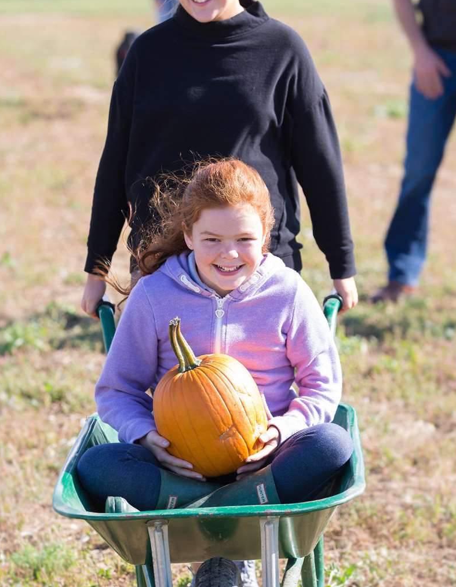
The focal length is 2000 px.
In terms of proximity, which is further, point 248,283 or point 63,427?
point 63,427

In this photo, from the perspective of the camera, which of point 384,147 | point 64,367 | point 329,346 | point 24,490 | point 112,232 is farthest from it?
point 384,147

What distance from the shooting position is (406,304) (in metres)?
13.0

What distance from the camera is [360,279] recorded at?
554 inches

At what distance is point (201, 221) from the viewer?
18.3 ft

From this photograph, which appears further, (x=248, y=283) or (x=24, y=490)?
(x=24, y=490)

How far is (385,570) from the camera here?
24.7 ft

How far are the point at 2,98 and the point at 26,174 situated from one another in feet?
30.0

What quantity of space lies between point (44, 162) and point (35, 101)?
749 centimetres

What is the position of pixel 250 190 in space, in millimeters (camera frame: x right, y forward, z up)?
(61, 5571, 285)

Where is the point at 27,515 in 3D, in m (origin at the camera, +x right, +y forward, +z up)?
(-0.83, 8.33, -0.92)

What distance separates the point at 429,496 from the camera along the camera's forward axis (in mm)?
8590

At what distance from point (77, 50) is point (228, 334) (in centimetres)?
3419

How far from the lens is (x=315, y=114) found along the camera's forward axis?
261 inches

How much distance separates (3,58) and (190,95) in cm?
3180

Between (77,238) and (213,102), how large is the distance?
10.2 metres

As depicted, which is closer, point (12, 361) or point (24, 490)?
point (24, 490)

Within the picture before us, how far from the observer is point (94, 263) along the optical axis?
6951 mm

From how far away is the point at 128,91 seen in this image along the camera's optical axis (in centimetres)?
662

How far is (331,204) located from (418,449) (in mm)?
2854

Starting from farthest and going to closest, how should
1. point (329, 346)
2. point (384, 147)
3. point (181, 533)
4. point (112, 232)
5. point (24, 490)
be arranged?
point (384, 147) → point (24, 490) → point (112, 232) → point (329, 346) → point (181, 533)

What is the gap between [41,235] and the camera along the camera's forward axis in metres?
16.7

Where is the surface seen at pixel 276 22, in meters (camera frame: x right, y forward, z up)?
(0.16, 6.62, 0.90)
